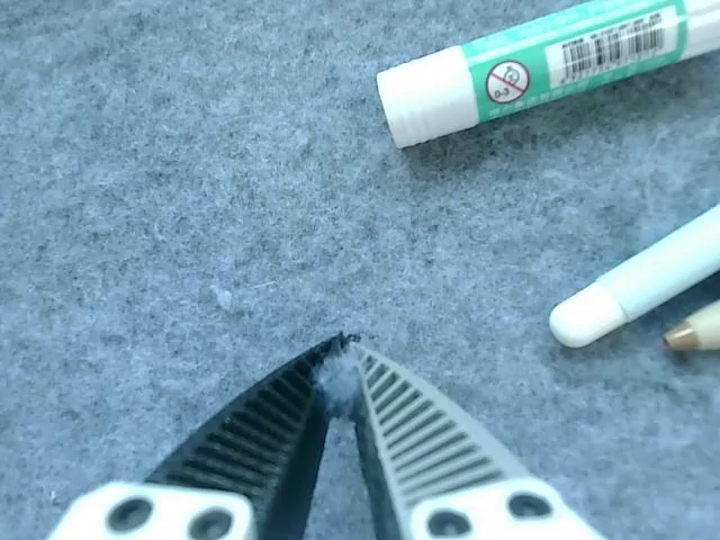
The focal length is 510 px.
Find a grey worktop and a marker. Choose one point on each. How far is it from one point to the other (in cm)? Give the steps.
Grey worktop: pixel (170, 169), depth: about 15.2 cm
Marker: pixel (636, 287), depth: about 11.5 cm
Difference across the image: about 12.3 cm
Depth difference = 15.2 - 11.5 = 3.7 cm
Total distance = sqrt(difference across the image^2 + depth difference^2) = sqrt(12.3^2 + 3.7^2) = 12.8 cm
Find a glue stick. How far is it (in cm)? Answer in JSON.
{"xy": [540, 68], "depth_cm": 11.9}
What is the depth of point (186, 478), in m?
0.082
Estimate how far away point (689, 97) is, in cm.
12.2
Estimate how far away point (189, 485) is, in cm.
8.1
